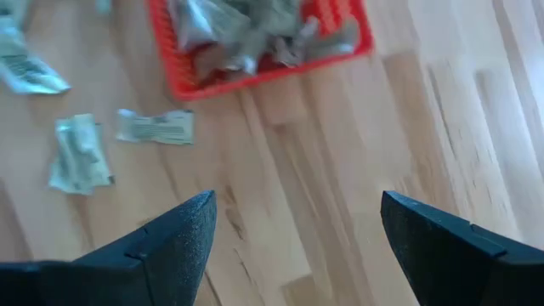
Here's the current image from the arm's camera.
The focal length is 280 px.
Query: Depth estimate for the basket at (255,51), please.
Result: About 22.1 cm.
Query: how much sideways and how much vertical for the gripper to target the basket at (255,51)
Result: The offset is 2.7 cm left and 5.5 cm up.
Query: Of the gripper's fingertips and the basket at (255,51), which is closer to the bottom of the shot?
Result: The gripper's fingertips are nearer the bottom of the shot than the basket at (255,51).
